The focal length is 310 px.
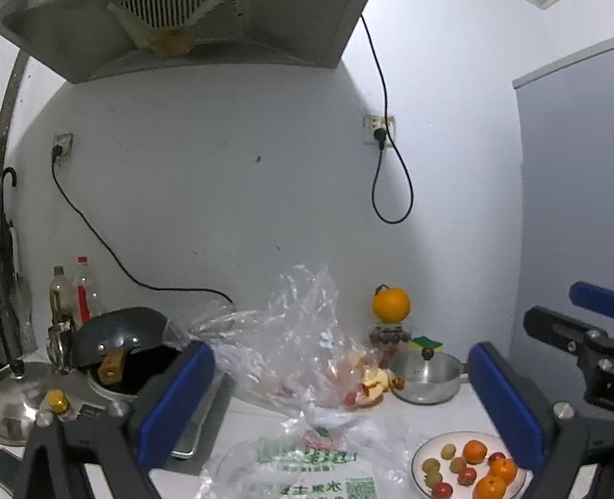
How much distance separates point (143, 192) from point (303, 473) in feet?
2.50

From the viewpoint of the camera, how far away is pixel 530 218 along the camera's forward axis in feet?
2.05

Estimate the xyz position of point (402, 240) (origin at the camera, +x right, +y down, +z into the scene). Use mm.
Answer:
(267, -25, 832)

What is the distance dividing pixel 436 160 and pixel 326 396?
2.335 feet

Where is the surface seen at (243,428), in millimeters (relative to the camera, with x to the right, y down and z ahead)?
(-123, 321, 481)

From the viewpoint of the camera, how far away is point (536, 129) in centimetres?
56.8

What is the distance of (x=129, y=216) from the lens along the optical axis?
0.75 meters

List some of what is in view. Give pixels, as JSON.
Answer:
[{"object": "lidded steel pot", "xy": [423, 375]}]

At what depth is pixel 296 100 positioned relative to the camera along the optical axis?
0.78 metres

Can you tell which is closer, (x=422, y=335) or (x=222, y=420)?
(x=222, y=420)

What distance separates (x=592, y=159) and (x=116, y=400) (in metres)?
1.02

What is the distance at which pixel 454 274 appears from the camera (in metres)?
0.86

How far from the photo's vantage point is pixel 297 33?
0.63 m

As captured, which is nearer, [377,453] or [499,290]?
[377,453]

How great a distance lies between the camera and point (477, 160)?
840 mm

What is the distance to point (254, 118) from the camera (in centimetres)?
76.9

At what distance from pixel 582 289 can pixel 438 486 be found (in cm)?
31.7

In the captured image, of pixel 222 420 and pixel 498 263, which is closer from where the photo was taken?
pixel 222 420
